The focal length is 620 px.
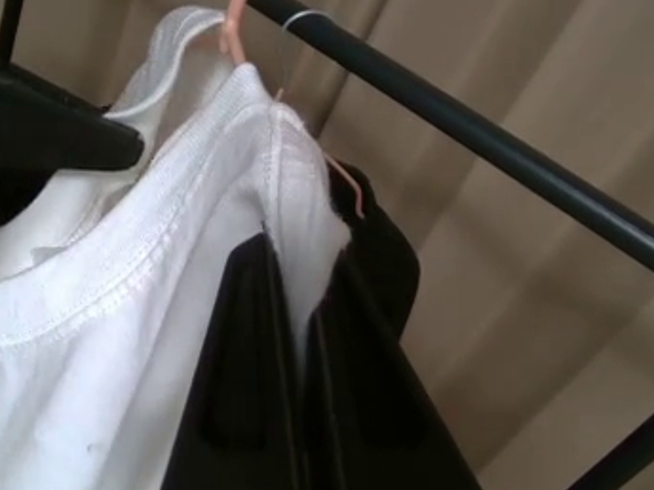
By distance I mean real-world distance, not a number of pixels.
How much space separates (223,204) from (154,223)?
3.5 centimetres

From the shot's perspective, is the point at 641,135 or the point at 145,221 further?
the point at 641,135

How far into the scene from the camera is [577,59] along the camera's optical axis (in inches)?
22.62

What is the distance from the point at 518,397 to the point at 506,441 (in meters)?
0.061

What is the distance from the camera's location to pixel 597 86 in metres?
0.572

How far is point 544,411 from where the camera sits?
686 mm

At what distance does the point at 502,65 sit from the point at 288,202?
0.545 m

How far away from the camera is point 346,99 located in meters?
0.693

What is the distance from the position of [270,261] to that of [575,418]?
2.129ft

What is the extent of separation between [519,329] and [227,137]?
586 millimetres

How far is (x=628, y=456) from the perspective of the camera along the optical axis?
0.398 meters

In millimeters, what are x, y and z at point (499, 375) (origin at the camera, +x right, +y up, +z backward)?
(189, -145, -701)

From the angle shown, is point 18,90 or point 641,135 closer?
point 18,90

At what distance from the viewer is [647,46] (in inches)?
21.51

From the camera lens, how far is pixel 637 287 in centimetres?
60.3

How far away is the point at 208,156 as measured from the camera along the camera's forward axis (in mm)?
152

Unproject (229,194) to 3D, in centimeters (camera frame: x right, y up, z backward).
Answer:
(-2.2, 1.1, -13.6)

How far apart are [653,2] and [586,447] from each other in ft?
1.416

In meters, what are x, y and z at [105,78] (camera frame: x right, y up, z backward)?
(-0.321, 0.243, -0.867)

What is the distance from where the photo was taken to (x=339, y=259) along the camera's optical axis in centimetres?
11.0
